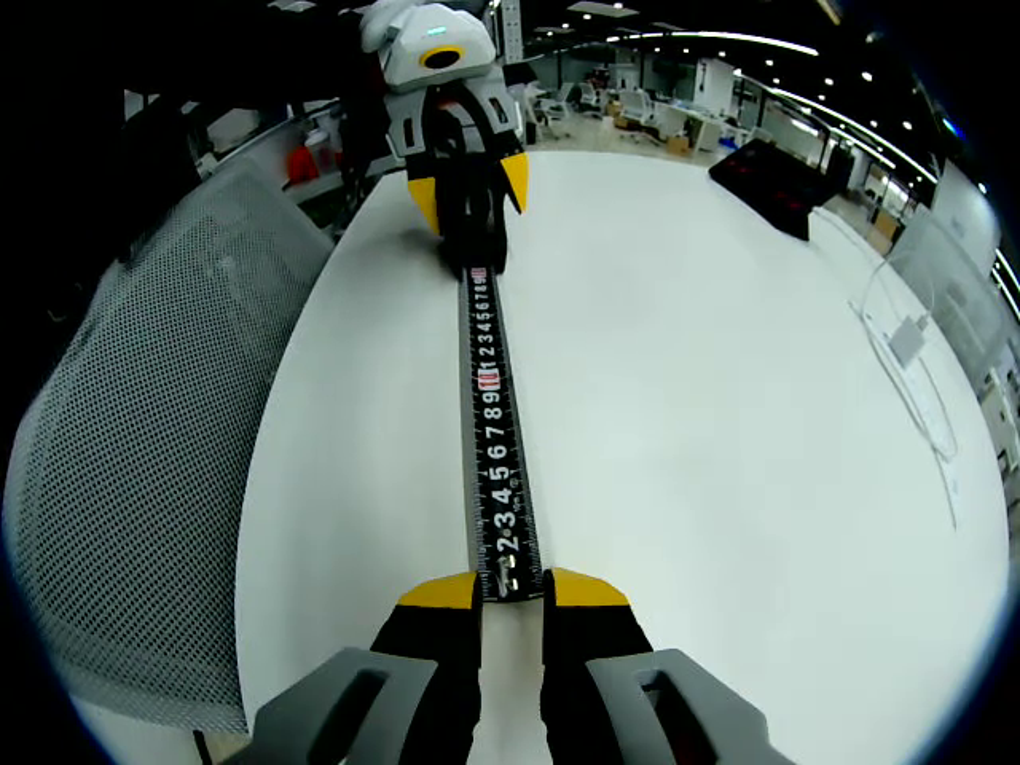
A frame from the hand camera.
how wide the tape measure at (507, 561) is? I need it in inches.
1.0 inches

How far from the camera would you say the tape measure at (507, 561) is? I need it in inches.
4.6 inches

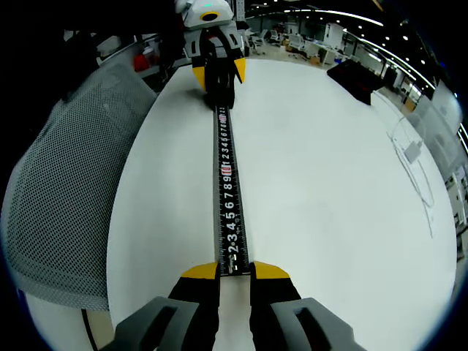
How far from the camera would you say the tape measure at (232, 259) is? I need it in inches.
4.5 inches

